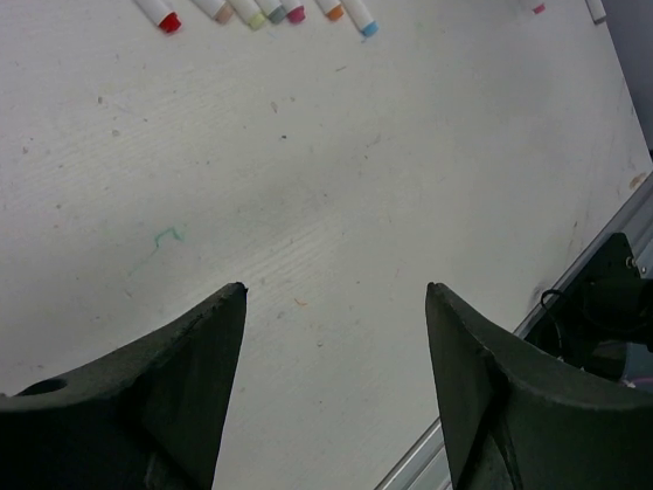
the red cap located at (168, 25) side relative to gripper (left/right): left
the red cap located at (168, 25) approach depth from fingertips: 17.4 centimetres
